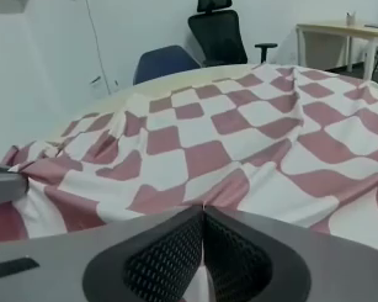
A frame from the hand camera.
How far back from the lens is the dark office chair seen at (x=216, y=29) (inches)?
54.1 in.
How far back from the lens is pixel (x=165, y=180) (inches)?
9.6 in.
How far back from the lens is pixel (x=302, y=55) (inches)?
66.1 in.
